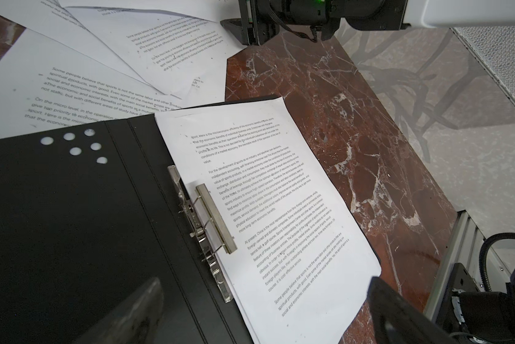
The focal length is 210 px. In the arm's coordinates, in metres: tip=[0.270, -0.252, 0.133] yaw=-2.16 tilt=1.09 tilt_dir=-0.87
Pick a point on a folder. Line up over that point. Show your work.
Folder: at (65, 211)
Spot straight below the gripper: (199, 300)
Gap right in the picture ≈ -0.116 m
Gap up in the picture ≈ 0.056 m
Picture right, in the arm's axes = (cos(yaw), sin(yaw)) = (cos(-2.16), sin(-2.16)) = (-0.556, -0.831)
Picture up, in the arm's axes = (-sin(yaw), cos(yaw)) = (0.831, -0.556)
Move = gap right · picture right + gap up · picture up = -0.116 · (-0.556, -0.831) + 0.056 · (0.831, -0.556) = (0.111, 0.065) m
Goal = tip + move = (0.270, -0.252) + (0.111, 0.065) = (0.381, -0.187) m
Distance to move = √(0.111² + 0.065²) = 0.129 m
Lined up before moving (within 0.02 m)? 0.129 ≥ 0.02, so no
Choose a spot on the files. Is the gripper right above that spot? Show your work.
Files: at (274, 211)
Spot straight below the gripper: (199, 300)
Gap right in the picture ≈ 0.078 m
Gap up in the picture ≈ 0.091 m
Picture right, in the arm's axes = (cos(yaw), sin(yaw)) = (cos(-2.16), sin(-2.16)) = (-0.556, -0.831)
Picture up, in the arm's axes = (-sin(yaw), cos(yaw)) = (0.831, -0.556)
Move = gap right · picture right + gap up · picture up = 0.078 · (-0.556, -0.831) + 0.091 · (0.831, -0.556) = (0.032, -0.115) m
Goal = tip + move = (0.270, -0.252) + (0.032, -0.115) = (0.302, -0.367) m
Distance to move = √(0.032² + (-0.115)²) = 0.119 m
Lined up (within 0.02 m)? 0.119 ≥ 0.02, so no
